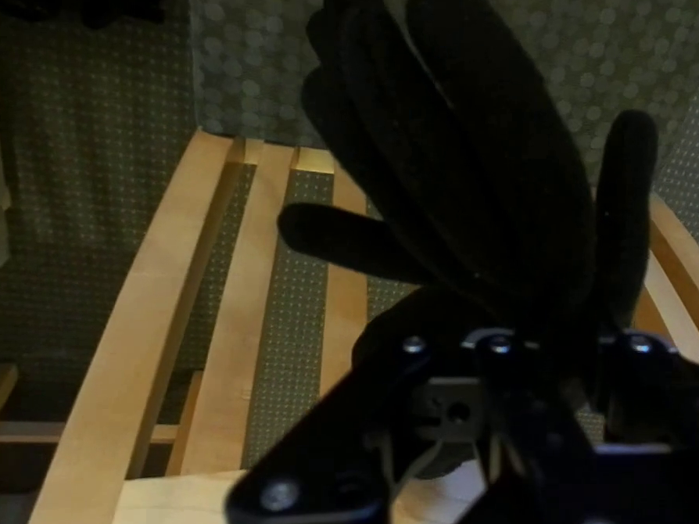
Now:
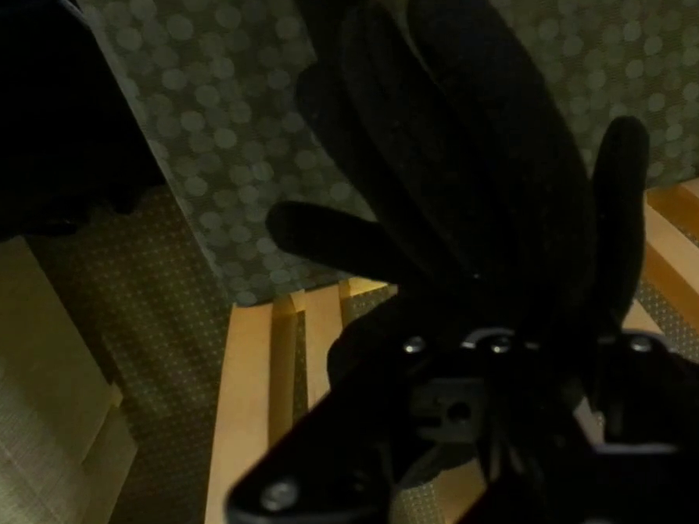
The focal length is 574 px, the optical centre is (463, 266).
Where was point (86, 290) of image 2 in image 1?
[17, 86]
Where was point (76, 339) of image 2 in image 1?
out of view
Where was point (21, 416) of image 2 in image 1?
out of view
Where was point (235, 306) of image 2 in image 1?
[200, 129]
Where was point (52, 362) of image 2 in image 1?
out of view
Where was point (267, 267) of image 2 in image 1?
[243, 107]
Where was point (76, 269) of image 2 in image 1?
[15, 61]
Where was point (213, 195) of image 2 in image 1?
[224, 26]
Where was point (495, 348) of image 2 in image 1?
on the gripper
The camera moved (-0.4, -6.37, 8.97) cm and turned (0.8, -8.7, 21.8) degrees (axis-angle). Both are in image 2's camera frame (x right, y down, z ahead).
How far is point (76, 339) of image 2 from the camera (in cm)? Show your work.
Match in image 1: out of view, so can't triangulate
Depth ≈ 98.7 cm
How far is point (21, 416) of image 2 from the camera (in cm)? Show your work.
Match in image 1: out of view, so can't triangulate
Depth ≈ 76.1 cm
